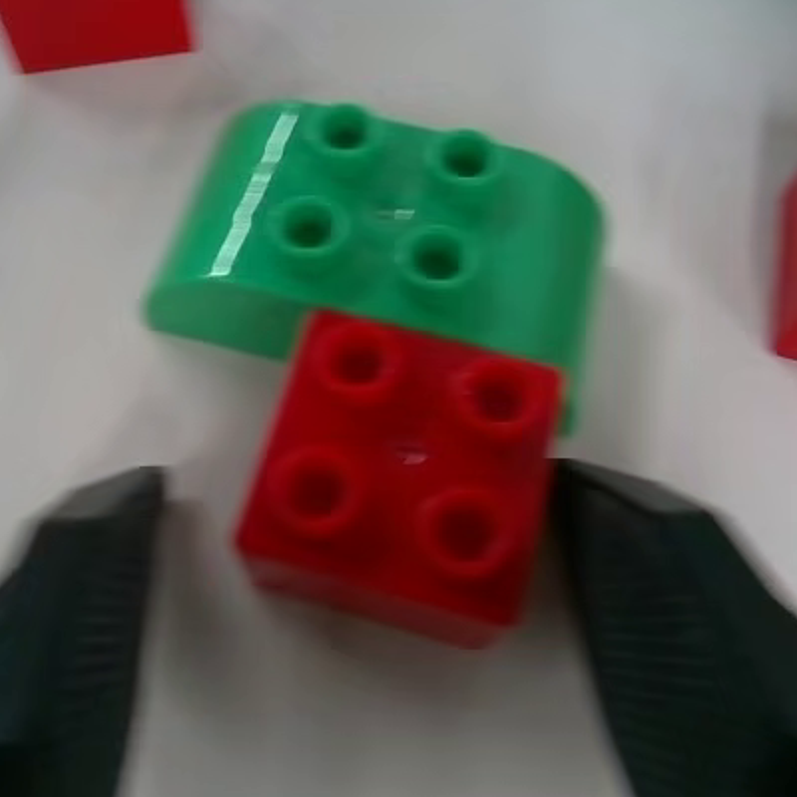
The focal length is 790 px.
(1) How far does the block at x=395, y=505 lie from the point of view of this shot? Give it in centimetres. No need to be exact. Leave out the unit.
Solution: 9
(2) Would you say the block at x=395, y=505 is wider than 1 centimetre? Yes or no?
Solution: yes
